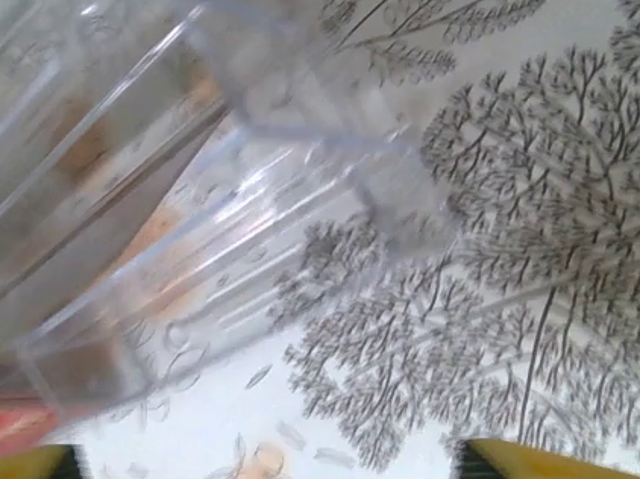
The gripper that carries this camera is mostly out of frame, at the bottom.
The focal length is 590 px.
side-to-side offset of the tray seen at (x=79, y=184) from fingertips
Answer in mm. 53 mm left.
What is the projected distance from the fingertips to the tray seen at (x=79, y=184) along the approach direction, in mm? 89 mm.
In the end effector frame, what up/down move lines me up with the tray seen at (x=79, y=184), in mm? 16 mm up.
